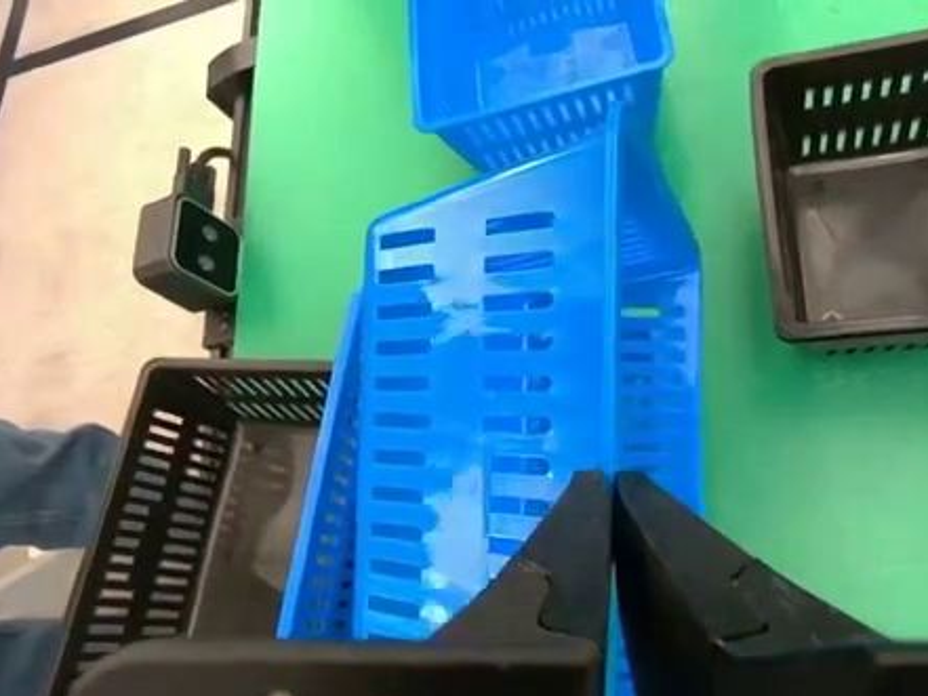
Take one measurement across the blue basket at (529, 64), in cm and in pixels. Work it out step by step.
Real size ≈ 11.2 cm
Opposite edges: (413, 85), (659, 85)
Apparent size = 659 − 413 = 246 px
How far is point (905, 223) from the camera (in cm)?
28.1
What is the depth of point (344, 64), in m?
0.409
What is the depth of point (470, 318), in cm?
14.2
